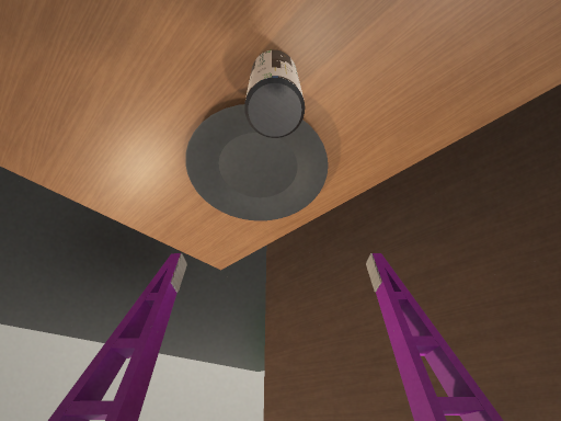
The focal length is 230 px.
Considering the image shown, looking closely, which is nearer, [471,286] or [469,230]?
[471,286]

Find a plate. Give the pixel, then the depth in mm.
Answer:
[254,167], 447 mm

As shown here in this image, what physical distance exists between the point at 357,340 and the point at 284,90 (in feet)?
1.867

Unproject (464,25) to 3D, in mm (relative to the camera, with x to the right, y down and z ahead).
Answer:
(237, -239, 302)

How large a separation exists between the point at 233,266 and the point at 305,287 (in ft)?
4.691

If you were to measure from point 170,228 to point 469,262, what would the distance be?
2.226 feet

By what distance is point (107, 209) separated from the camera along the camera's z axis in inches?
20.62

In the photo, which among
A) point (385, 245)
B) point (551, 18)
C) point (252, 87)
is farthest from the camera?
point (385, 245)

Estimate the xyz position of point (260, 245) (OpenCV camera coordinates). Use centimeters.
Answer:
(-5.5, 9.4, 63.5)

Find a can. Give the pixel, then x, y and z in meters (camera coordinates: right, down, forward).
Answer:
[274, 95], at (-0.006, -0.118, 0.242)

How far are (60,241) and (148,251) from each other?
1.984 feet

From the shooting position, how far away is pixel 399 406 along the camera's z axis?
17.69 inches

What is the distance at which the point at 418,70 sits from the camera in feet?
1.111

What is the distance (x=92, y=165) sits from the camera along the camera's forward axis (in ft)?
1.438

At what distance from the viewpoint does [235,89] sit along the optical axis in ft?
1.148

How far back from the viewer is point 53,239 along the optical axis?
1.721 m

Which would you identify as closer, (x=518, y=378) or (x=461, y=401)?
(x=461, y=401)

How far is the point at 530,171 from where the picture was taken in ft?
1.663

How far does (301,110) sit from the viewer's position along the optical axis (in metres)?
0.253
